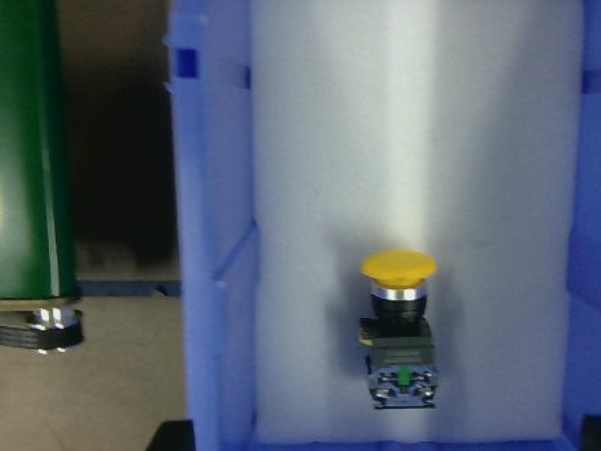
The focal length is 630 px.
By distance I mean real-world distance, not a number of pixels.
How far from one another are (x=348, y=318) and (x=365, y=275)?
26mm

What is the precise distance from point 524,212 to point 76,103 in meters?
0.260

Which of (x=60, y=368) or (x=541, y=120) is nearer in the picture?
(x=541, y=120)

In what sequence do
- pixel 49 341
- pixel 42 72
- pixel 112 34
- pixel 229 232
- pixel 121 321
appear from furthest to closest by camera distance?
pixel 121 321, pixel 112 34, pixel 49 341, pixel 42 72, pixel 229 232

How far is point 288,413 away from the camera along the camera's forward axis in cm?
36.2

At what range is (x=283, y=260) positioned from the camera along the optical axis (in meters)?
0.347

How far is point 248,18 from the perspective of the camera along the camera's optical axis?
0.317 metres

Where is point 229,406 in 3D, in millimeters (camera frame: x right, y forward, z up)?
(-31, 279, -79)

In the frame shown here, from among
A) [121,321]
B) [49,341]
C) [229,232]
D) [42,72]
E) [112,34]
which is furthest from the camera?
[121,321]

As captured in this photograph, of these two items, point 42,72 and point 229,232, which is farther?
point 42,72

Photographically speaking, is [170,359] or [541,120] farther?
[170,359]

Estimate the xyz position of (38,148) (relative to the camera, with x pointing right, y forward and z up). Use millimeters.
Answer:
(-124, 308, 37)

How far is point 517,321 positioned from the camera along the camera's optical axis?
34.7cm

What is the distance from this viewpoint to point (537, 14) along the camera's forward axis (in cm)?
31.9

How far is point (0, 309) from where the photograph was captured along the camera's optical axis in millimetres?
321

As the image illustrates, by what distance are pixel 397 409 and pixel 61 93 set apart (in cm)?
24.5

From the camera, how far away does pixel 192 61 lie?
0.739 ft

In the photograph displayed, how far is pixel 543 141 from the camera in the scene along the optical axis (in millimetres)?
329

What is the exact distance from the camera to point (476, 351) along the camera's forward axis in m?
0.352

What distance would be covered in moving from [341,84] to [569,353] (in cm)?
19.4

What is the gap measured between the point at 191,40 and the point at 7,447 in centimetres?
31.7

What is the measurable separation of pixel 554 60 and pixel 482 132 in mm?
52

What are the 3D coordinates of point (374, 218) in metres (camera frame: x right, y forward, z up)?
(0.040, 0.341, 0.004)
